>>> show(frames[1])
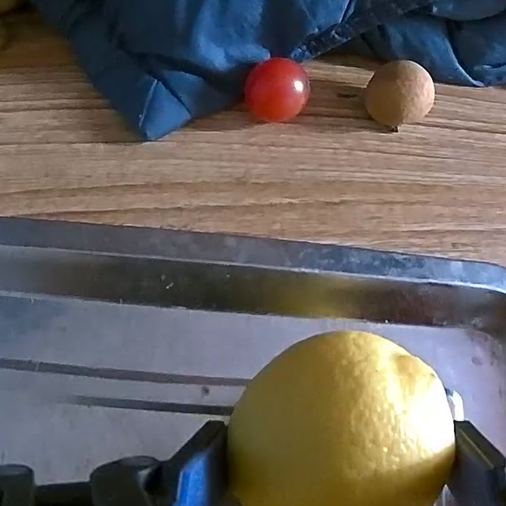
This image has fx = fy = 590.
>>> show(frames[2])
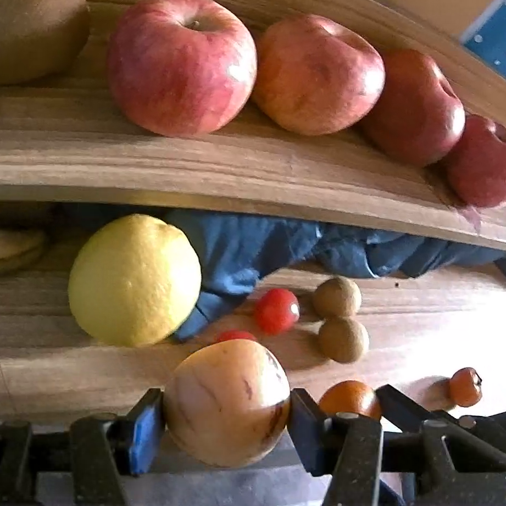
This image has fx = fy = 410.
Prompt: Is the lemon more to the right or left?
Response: Left

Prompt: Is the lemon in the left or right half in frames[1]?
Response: Right

